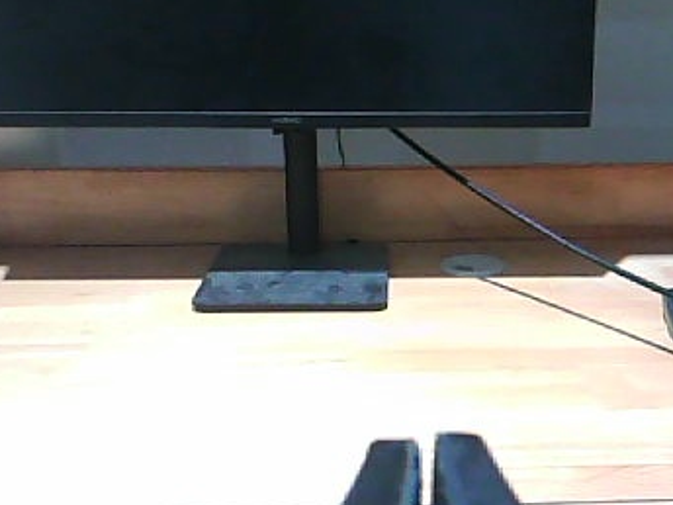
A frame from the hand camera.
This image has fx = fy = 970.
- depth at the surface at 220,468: 611 millimetres
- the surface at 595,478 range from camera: 585 millimetres
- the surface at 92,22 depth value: 855 millimetres
